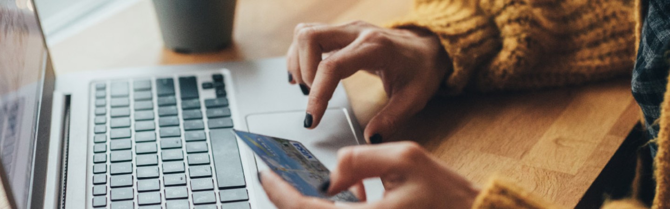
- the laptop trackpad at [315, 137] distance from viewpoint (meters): 0.640
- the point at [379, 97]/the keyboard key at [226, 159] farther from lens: point at [379, 97]
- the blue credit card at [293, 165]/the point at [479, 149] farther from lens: point at [479, 149]
